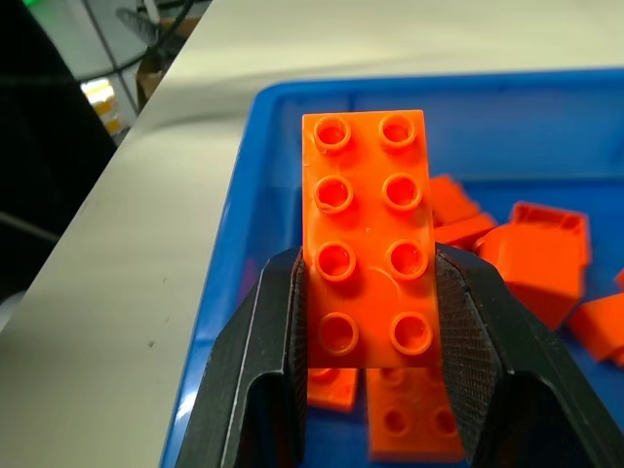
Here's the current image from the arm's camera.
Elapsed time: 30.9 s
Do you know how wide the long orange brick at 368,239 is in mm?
30 millimeters.
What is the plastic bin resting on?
The bin is on a pale tabletop.
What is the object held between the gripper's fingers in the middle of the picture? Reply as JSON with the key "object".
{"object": "toy building brick"}
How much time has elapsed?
The elapsed time is 30.9 s.
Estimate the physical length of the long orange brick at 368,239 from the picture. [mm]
61 millimeters.
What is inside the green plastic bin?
The bin is blue; it holds orange bricks.
